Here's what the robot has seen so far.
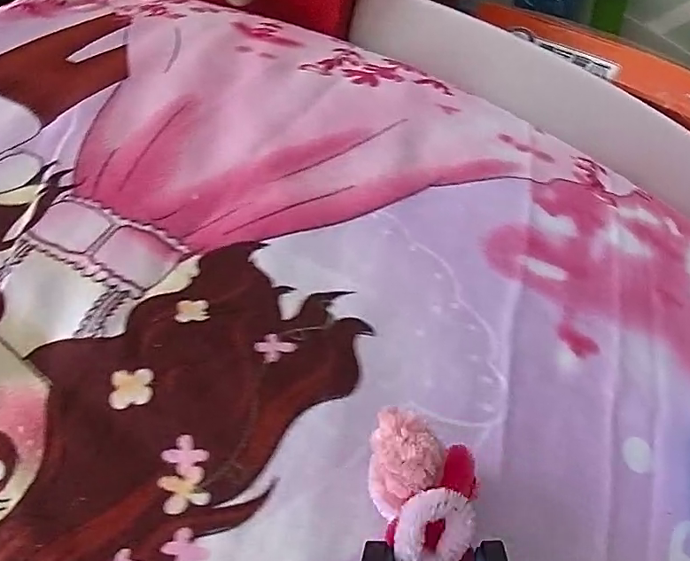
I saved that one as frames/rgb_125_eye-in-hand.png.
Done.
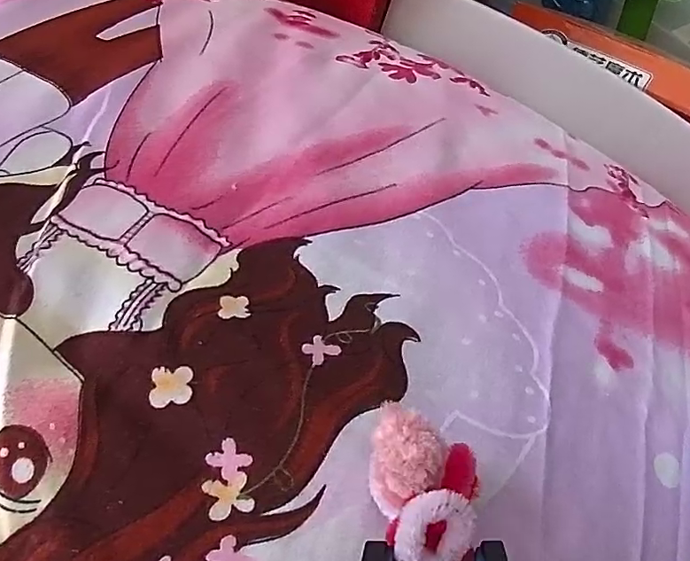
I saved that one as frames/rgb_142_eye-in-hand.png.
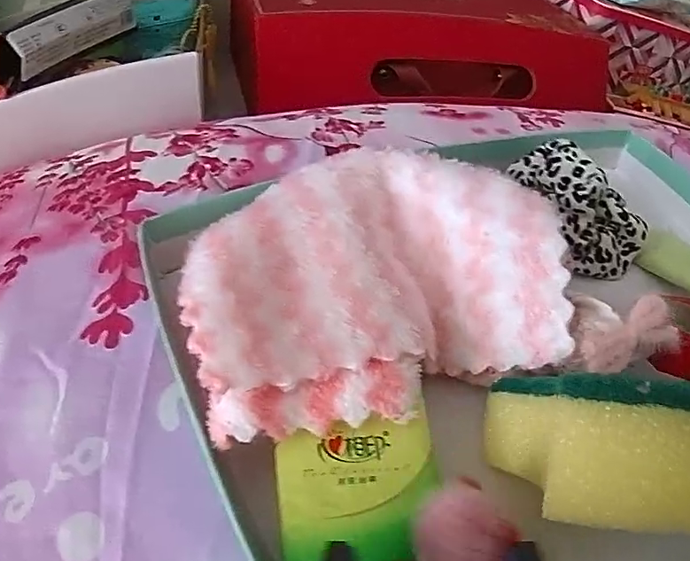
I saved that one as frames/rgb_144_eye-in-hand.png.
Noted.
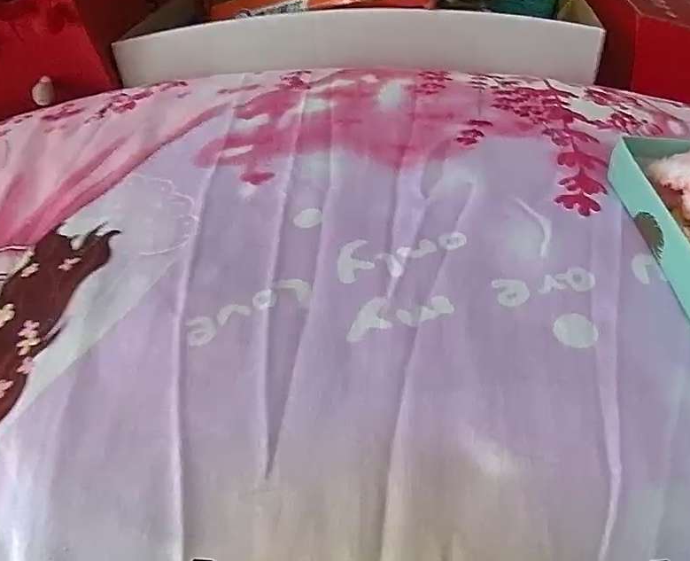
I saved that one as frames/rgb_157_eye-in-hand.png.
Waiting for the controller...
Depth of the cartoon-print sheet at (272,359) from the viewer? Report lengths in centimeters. 20.0 centimetres
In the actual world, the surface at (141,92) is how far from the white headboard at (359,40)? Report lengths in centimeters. 17.5 centimetres
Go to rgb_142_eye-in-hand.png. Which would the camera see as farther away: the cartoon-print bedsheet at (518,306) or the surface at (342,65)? the surface at (342,65)
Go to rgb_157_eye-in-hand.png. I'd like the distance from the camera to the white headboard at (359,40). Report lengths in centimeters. 40.0 centimetres
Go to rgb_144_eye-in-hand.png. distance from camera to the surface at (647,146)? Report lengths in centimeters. 29.9 centimetres
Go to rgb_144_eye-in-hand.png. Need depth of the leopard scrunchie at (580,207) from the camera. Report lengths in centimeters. 22.5 centimetres
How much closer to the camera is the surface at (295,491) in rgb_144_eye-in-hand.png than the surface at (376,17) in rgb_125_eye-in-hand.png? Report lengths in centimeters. 19.1 centimetres
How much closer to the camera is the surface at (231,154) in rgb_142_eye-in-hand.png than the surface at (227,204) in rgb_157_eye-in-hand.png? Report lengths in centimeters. 7.1 centimetres
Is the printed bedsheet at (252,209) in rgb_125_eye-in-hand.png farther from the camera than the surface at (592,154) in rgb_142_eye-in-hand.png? no
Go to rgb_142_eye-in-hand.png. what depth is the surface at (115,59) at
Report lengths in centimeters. 22.7 centimetres
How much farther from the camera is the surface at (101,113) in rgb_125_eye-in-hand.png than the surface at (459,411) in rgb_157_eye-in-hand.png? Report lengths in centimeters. 4.1 centimetres
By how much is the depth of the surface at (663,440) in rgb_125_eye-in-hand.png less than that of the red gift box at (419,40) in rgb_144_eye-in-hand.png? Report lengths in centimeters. 25.2 centimetres
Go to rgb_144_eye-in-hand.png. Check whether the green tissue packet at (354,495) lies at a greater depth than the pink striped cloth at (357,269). no
